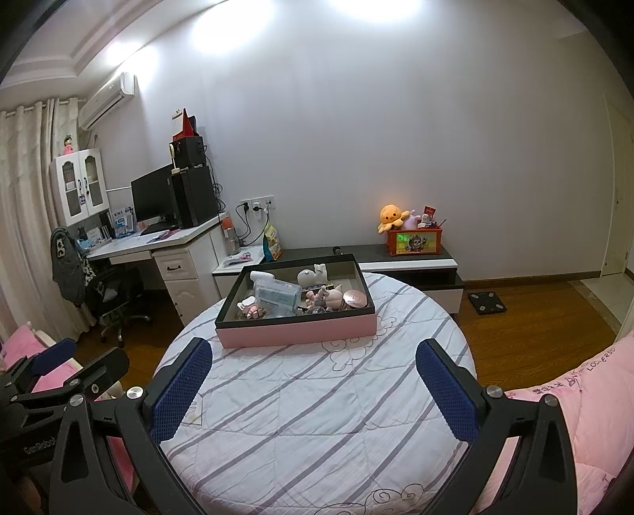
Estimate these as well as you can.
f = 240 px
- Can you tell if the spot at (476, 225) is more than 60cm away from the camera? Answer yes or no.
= yes
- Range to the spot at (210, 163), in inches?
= 60.0
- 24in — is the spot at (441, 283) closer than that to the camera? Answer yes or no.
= no
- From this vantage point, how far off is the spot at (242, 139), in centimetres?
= 142.8
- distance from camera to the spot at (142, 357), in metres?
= 1.371
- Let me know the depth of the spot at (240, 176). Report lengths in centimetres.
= 154.7
